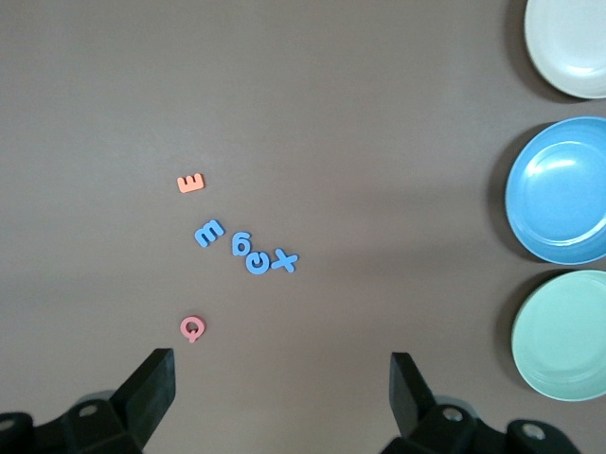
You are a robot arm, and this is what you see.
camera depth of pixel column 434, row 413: 10.7 cm
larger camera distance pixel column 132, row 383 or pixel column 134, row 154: Pixel column 134, row 154
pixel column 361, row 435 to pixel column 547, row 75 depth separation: 8.5 cm
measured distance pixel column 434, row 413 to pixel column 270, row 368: 46.3 cm
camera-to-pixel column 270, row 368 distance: 53.7 cm
